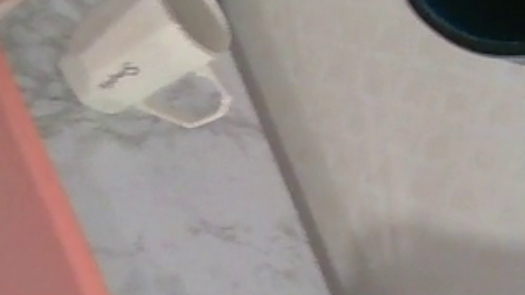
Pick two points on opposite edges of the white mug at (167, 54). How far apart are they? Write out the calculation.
Real size ~ 11.8 cm
Opposite edges: (104, 111), (220, 7)
Size in pixels = sqrt((220 - 104)**2 + (111 - 7)**2) = 156 px
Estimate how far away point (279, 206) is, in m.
0.71
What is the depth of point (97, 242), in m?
0.46
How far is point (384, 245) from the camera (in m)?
0.77
